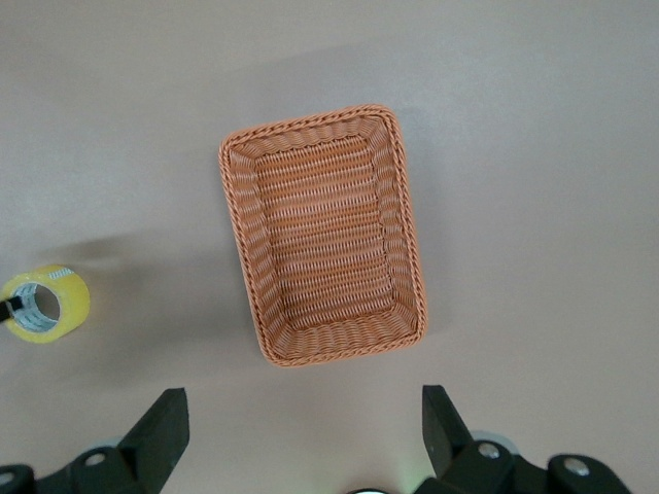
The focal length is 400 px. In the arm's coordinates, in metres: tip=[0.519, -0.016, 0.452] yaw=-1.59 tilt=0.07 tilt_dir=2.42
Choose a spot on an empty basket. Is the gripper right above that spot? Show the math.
Empty basket: pixel (325, 248)
Where the gripper would land: (334, 239)
Error right in the picture ≈ -0.014 m
Error up in the picture ≈ -0.014 m
Picture right, in the arm's axes = (cos(yaw), sin(yaw)) = (cos(-1.59), sin(-1.59)) = (-0.019, -1.000)
Picture up, in the arm's axes = (-sin(yaw), cos(yaw)) = (1.000, -0.019)
Move = error right · picture right + error up · picture up = -0.014 · (-0.019, -1.000) + (-0.014) · (1.000, -0.019) = (-0.014, 0.014) m
Goal = tip + move = (0.519, -0.016) + (-0.014, 0.014) = (0.505, -0.002) m
Length of the move = √((-0.014)² + 0.014²) = 0.01980 m
Lined up (within 0.02 m)? 0.01980 < 0.02, so yes
